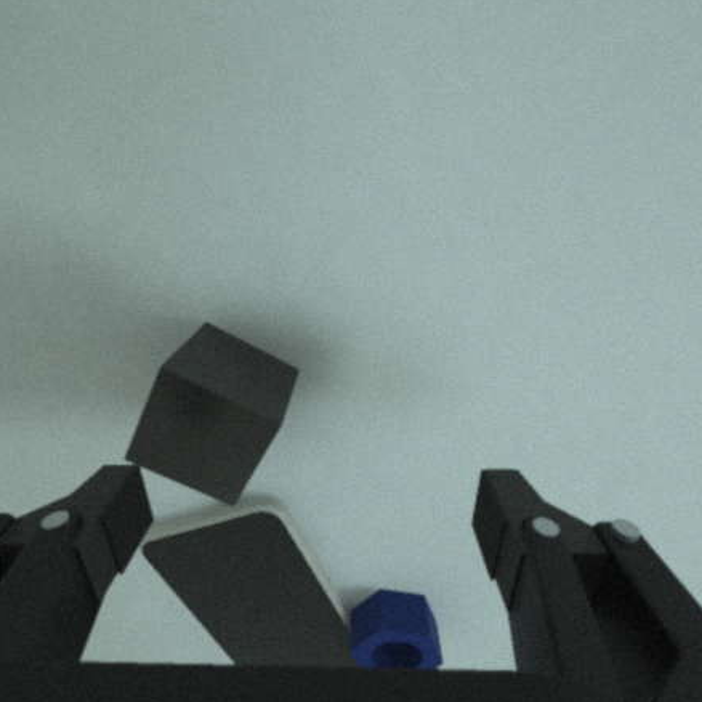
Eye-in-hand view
Operator: Camera-to-nut located at (395,624) range?
Robot: approximately 18 cm
Operator: Is the phone located at (254,585) set back farther from the camera than the cube located at (212,414)? (yes/no)
Robot: yes
Operator: What is the distance between the camera and the surface at (32,443)?
Robot: approximately 17 cm
Operator: What is the depth value of the surface at (371,159)?
Robot: approximately 12 cm
Operator: If you measured straight from the nut located at (395,624) to the cube located at (212,414) with a ruler, what would you get?
Robot: approximately 14 cm
Operator: how far is it the phone located at (254,585) to the surface at (221,441)
Robot: approximately 11 cm
Operator: Give the depth of the surface at (564,375) relative to the camera.
Robot: approximately 15 cm
